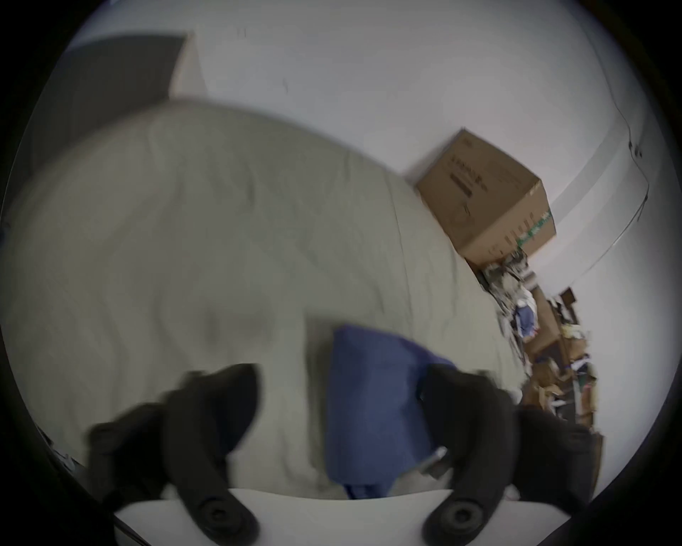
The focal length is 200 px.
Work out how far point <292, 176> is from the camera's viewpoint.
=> 0.404 m.
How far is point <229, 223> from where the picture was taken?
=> 0.248 m.
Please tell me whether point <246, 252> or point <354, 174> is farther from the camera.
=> Point <354, 174>.
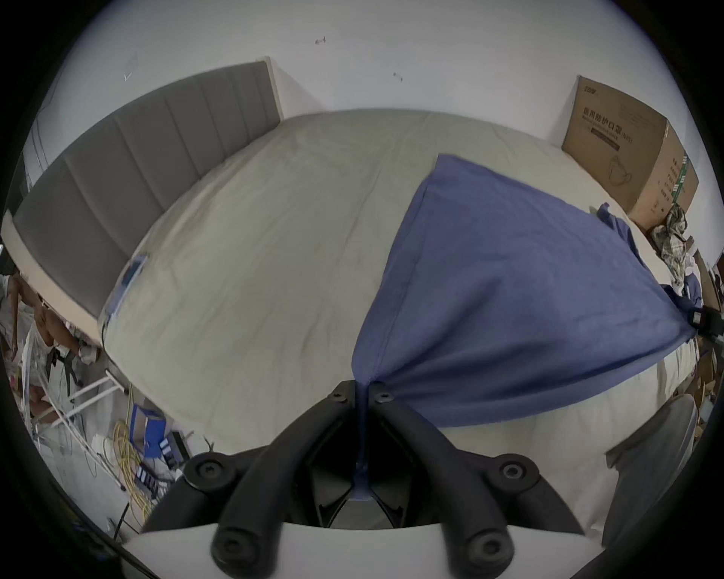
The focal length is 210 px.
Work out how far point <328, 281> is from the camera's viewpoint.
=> 0.212 m.
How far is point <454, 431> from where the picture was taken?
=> 0.129 m.
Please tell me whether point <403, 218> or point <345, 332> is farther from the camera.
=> Point <403, 218>.
